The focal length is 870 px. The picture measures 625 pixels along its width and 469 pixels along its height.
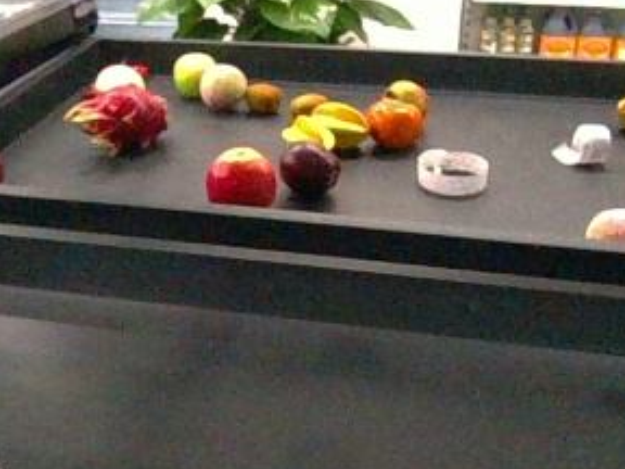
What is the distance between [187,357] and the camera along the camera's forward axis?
85.5cm

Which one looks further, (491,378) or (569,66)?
(569,66)

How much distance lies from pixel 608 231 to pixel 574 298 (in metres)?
0.205

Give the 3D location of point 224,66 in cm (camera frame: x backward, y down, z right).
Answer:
(-147.9, -28.4, -15.0)

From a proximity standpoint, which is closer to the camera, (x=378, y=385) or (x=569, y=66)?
(x=378, y=385)

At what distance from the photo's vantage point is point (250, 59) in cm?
162.5

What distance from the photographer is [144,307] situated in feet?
3.071

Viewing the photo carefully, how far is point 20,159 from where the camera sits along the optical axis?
1.300m

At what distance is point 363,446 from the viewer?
74.1 centimetres

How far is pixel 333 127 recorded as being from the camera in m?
1.305

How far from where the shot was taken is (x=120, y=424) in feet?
2.506

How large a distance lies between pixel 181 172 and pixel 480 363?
0.580 meters

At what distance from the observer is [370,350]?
86.6 cm

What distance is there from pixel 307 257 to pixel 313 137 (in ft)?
1.310

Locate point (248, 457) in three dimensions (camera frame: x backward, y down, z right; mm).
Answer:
(-729, 191, -55)

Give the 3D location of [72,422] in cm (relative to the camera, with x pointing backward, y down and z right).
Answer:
(-76.8, 17.1, -21.8)

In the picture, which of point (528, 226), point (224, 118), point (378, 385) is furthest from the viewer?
point (224, 118)

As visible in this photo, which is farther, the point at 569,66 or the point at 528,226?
the point at 569,66

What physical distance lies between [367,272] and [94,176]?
0.530 metres

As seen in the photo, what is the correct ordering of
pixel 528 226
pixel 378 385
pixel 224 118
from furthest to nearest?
pixel 224 118, pixel 528 226, pixel 378 385

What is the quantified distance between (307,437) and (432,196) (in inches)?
20.53

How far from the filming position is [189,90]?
4.998 ft

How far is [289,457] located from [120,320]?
28.1 centimetres
